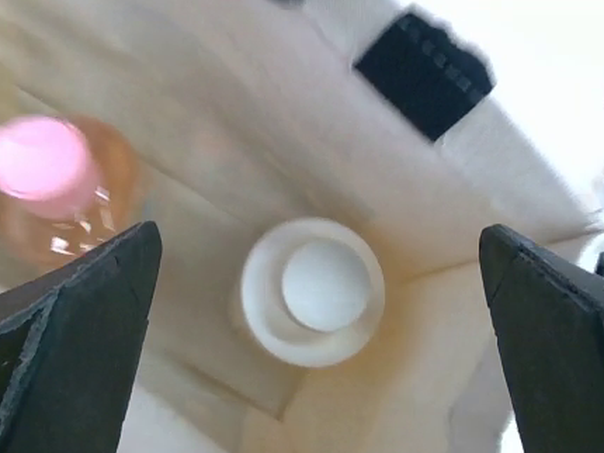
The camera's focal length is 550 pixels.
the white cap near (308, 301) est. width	2.6 in.
